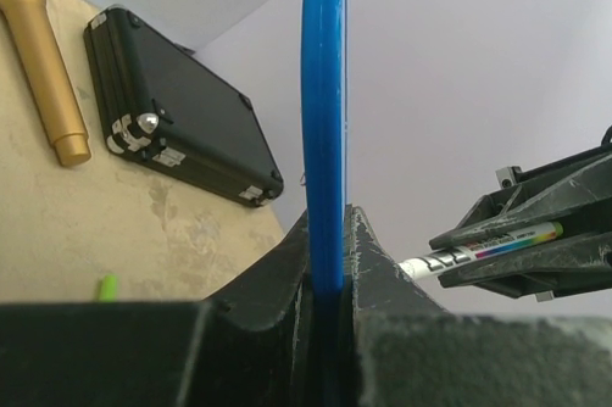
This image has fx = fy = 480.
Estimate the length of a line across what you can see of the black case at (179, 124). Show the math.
Physical span: about 31.5 cm
Opposite edges: (88, 57), (277, 196)
Apparent span = sqrt((277 - 88)^2 + (196 - 57)^2) = 235 px
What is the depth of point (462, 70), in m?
0.825
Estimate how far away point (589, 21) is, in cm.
78.8
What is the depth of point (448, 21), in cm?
84.5
